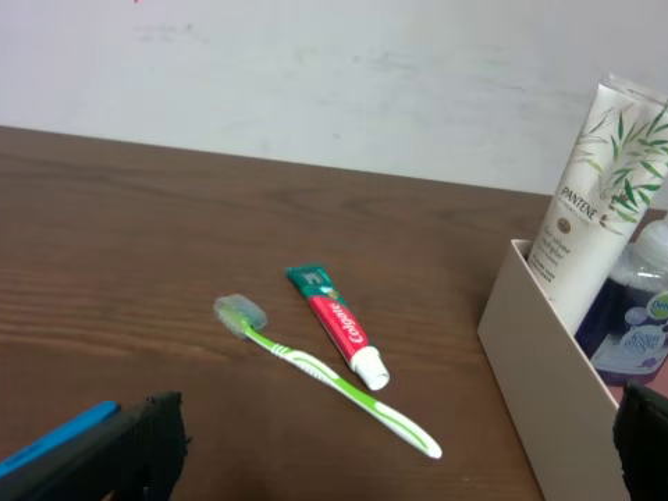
Query: left or right of the gripper, the toothbrush located at (326, 376)? Reply in plain English.
Result: Hmm, left.
Query: Is the toothbrush located at (326, 376) beyond where the jaws end up after a 310 millimeters advance along their pointing direction?
Result: No.
